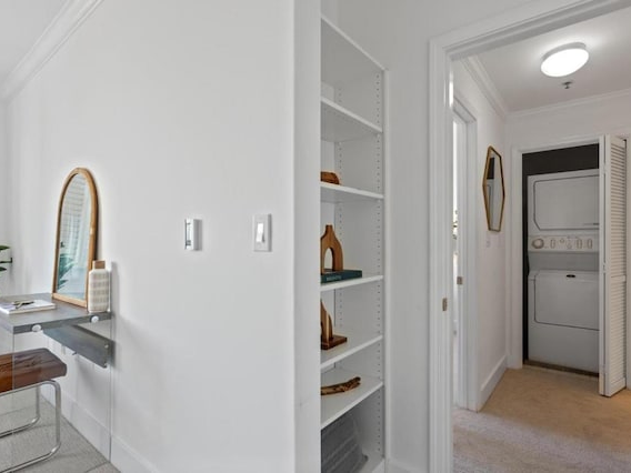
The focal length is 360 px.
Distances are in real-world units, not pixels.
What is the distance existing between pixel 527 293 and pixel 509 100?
202 cm

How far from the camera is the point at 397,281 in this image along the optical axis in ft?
5.67

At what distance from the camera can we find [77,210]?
7.24ft

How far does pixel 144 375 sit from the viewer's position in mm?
1705

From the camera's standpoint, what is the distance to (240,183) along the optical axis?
49.3 inches

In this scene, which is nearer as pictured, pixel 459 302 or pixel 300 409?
pixel 300 409

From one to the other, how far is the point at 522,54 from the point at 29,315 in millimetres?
3371

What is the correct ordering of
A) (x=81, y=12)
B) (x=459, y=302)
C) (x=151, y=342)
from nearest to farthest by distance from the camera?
(x=151, y=342) → (x=81, y=12) → (x=459, y=302)

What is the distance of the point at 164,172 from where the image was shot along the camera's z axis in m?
1.59

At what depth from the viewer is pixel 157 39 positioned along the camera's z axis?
5.39 feet

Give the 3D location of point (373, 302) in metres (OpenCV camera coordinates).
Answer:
(0.29, 0.32, 1.77)

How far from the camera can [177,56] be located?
154cm

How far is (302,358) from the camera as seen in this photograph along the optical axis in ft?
3.59

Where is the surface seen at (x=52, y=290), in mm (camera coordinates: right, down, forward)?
(-1728, 355, 2450)

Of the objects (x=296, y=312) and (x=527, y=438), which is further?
(x=527, y=438)

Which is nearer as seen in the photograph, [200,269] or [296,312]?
[296,312]

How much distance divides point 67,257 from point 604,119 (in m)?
4.31

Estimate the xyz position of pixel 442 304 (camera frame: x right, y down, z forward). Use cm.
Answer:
(57, 31, 162)

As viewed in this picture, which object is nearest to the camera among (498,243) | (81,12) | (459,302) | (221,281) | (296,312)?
(296,312)

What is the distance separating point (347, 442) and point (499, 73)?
2.77 meters

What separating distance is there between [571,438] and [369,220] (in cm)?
194

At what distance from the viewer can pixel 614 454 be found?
2.05 metres

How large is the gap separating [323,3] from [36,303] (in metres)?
2.28
